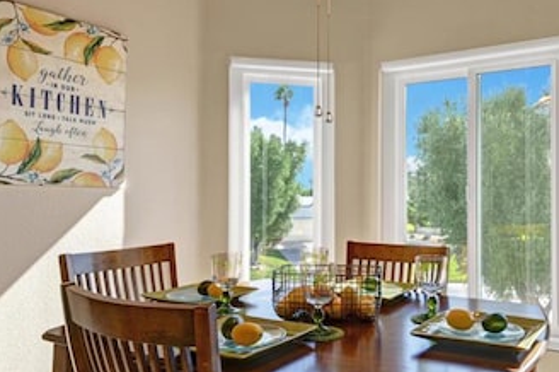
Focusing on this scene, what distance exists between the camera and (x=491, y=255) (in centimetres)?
294

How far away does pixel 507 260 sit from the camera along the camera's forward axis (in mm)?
2885

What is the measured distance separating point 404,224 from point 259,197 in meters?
0.82

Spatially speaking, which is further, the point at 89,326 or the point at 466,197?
the point at 466,197

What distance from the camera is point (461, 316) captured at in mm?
1539

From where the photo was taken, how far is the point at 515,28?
276 cm

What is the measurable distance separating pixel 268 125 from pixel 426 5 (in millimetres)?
1081

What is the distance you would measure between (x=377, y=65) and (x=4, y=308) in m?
2.12

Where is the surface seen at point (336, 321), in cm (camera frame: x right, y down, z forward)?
(18, 42, 182)

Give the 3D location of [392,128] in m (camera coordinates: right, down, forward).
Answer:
(0.65, -0.32, 3.29)

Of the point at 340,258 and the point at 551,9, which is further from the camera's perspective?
the point at 340,258

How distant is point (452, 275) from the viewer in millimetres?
3092

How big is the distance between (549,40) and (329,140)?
1.28 metres

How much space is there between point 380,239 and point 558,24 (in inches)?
57.0

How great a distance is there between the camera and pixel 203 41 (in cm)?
322

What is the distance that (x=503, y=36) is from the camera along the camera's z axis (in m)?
2.80

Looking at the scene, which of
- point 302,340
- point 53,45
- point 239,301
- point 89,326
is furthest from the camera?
point 53,45

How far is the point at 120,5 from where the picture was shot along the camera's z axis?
288cm

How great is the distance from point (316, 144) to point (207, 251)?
2.76 ft

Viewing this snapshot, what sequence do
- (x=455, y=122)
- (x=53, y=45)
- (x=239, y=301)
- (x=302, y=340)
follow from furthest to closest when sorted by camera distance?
(x=455, y=122)
(x=53, y=45)
(x=239, y=301)
(x=302, y=340)

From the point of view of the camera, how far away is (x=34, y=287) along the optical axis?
2.58 meters

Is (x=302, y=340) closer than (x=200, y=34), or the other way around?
(x=302, y=340)

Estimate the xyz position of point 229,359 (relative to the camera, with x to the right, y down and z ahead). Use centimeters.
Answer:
(-11, 40, 142)
